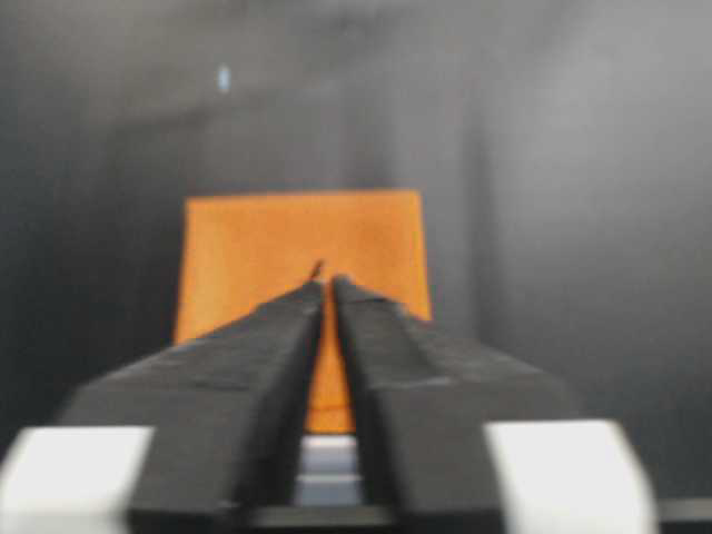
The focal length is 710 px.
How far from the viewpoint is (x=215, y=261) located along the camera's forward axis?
467 millimetres

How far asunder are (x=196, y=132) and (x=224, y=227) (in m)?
0.081

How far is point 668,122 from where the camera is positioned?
0.504 metres

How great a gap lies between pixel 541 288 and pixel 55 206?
336 mm

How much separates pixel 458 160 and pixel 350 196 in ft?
0.266

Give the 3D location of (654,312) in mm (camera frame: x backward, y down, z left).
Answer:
(-450, 32, -199)

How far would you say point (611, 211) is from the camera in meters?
0.478

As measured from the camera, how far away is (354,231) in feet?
1.548

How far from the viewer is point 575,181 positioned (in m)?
0.487

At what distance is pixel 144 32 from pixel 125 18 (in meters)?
0.022

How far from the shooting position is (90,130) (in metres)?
0.515

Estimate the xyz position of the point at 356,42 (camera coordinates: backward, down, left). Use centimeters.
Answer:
(-53.6, -16.7, -1.0)

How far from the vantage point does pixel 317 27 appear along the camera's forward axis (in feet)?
1.782

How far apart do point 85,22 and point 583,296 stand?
427mm

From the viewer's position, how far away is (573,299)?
45.6 cm

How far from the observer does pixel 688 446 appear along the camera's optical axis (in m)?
0.422

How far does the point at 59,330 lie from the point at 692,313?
16.00 inches

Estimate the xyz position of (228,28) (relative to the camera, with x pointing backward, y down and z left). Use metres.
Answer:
(-0.545, -0.180, 0.088)
